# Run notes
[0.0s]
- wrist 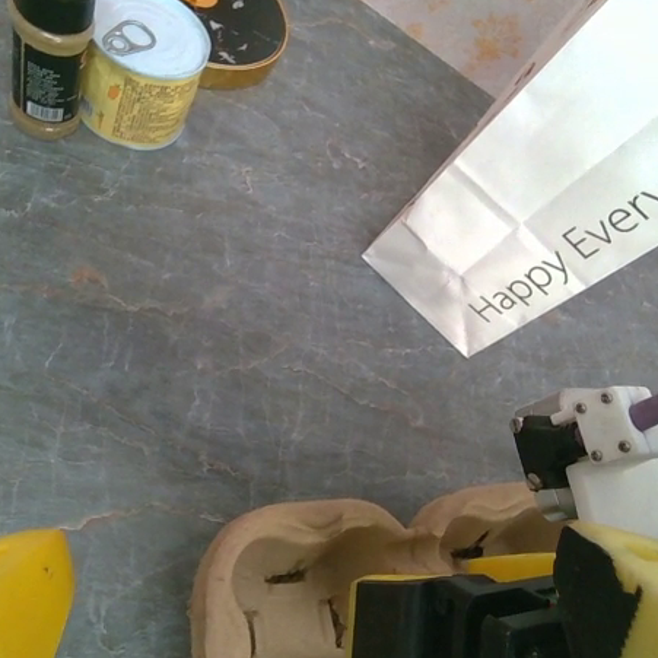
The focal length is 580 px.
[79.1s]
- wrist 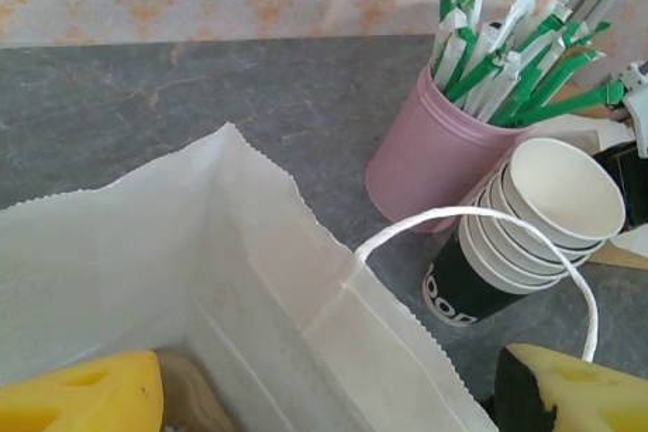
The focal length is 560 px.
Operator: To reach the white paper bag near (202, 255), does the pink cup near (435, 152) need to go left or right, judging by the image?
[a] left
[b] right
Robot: a
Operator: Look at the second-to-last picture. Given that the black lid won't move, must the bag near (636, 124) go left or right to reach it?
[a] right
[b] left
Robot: b
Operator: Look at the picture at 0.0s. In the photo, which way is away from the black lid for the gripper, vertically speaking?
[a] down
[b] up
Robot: a
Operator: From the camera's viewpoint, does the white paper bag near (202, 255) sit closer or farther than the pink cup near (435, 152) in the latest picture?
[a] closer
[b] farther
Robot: a
